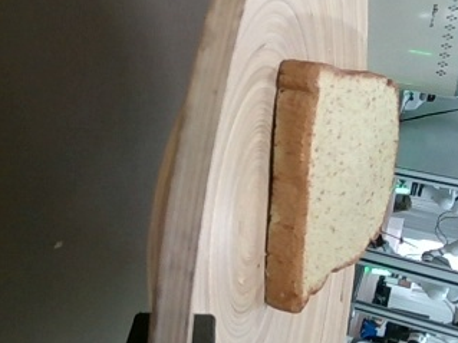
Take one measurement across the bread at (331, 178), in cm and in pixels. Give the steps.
True size ≈ 9.4 cm
Opposite edges: (321, 288), (341, 70)
Size in pixels = √((341 − 321)² + (288 − 70)²) = 219 px
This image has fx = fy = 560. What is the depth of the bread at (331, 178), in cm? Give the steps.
Distance from the camera = focal length × true size / size in pixels = 560 × 9.4 / 219 = 24.0 cm
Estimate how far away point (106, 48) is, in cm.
25.1
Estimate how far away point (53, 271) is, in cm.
24.3
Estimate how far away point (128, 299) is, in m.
0.318
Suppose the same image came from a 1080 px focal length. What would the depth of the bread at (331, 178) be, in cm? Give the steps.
Distance from the camera = focal length × true size / size in pixels = 1080 × 9.4 / 219 = 46.4 cm
